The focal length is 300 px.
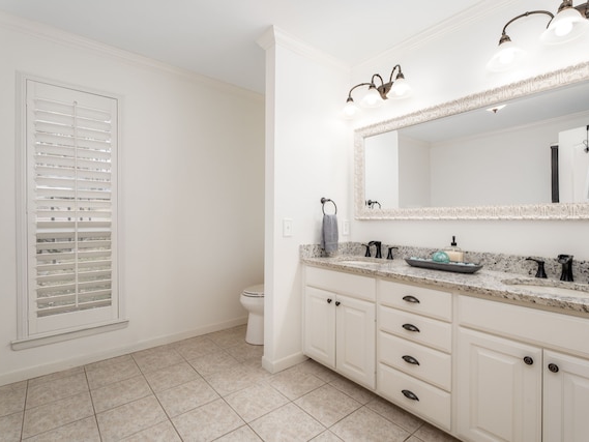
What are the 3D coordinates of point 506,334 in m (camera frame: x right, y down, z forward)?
(0.94, 0.50, 1.28)

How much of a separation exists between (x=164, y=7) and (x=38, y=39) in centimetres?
103

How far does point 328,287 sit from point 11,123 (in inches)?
99.5

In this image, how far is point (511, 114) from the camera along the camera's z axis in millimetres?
1780

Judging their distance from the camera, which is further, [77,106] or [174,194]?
[174,194]

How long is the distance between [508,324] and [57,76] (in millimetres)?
3335

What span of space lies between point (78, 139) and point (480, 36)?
2998mm

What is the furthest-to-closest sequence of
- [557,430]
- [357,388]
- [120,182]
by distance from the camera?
[120,182], [357,388], [557,430]

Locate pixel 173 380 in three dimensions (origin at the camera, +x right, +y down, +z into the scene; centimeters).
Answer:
(-87, 115, 217)

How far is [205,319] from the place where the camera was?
3.05 metres

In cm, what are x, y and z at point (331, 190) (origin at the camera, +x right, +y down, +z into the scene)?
(33, -27, 261)

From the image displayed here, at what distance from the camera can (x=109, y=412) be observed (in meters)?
1.81

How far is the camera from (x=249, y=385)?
2.08 meters

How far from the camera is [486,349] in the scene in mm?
1340

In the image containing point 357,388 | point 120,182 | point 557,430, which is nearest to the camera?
point 557,430

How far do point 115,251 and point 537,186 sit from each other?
3060mm

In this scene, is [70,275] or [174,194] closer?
[70,275]

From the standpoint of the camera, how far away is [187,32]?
2.29 meters

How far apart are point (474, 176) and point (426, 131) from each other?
1.62ft

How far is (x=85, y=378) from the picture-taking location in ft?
7.23

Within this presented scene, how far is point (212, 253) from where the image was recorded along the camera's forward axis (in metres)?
3.12

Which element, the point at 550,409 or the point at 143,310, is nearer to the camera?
the point at 550,409

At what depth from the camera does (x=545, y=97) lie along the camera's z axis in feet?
5.41
